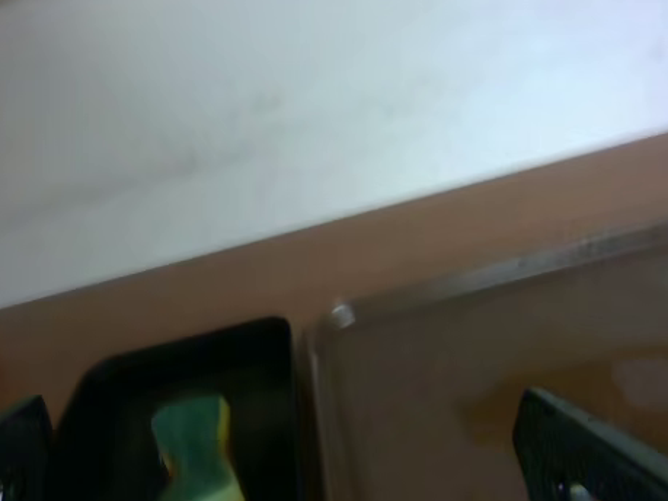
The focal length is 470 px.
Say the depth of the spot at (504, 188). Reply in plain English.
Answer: Its depth is about 60.4 centimeters.
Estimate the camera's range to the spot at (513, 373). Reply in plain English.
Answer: I'd estimate 34.2 centimeters.
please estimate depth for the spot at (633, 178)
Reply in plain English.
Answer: Looks like 54.7 centimeters.
